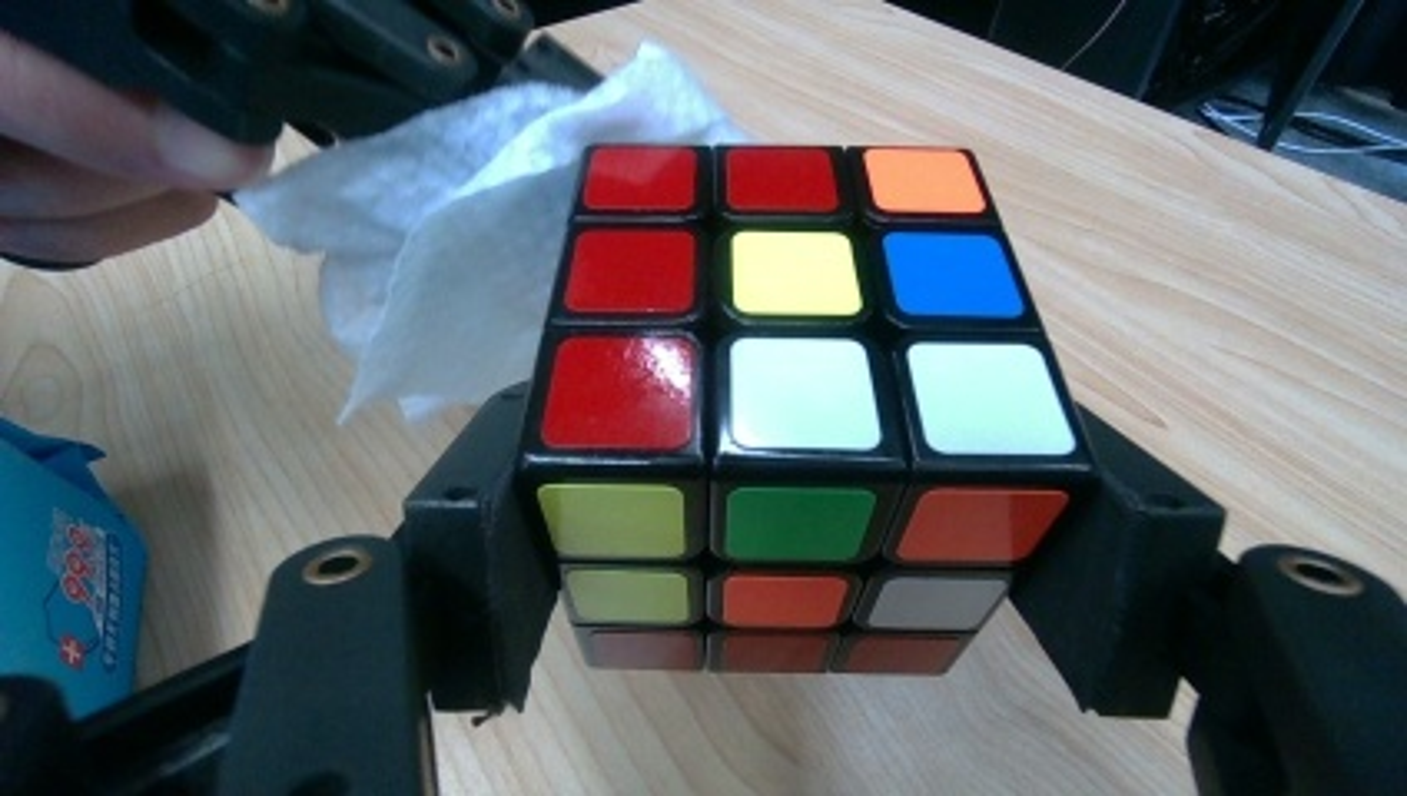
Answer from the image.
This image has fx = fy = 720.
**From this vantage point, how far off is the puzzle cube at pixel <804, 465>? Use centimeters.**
The puzzle cube at pixel <804, 465> sits about 6.1 cm away.

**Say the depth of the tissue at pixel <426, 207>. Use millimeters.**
109 mm from the camera.

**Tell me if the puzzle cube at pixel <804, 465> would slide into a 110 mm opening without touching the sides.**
Yes.

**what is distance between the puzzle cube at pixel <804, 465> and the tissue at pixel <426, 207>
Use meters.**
0.078 m or so.

